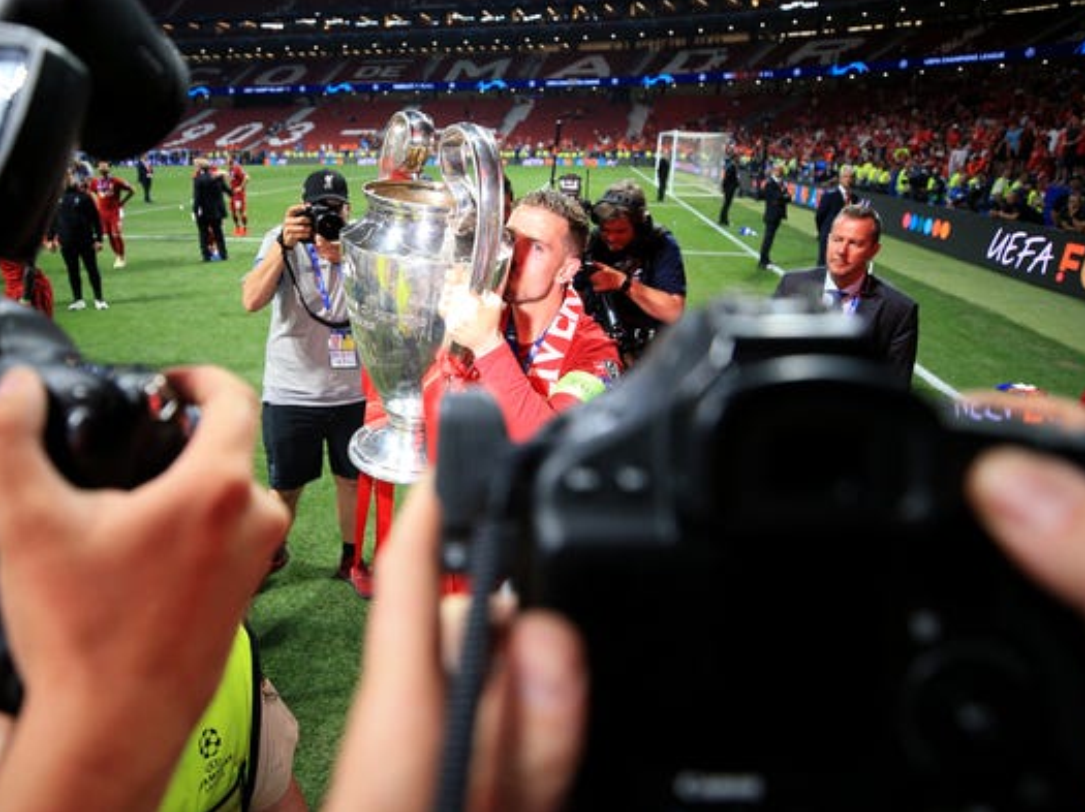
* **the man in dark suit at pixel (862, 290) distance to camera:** 2.9 metres.
